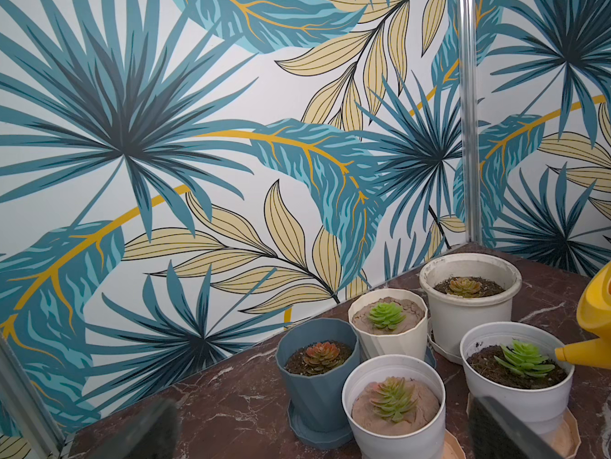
I'd like the distance from the camera to the spout at pixel (586, 355). [cm]

32.9 cm

Depth to the spot at (16, 261), please. [cm]

56.7 cm

How far do you reckon the spout at pixel (586, 355) is from the bright green succulent at pixel (521, 360), in cm?

7.0 cm

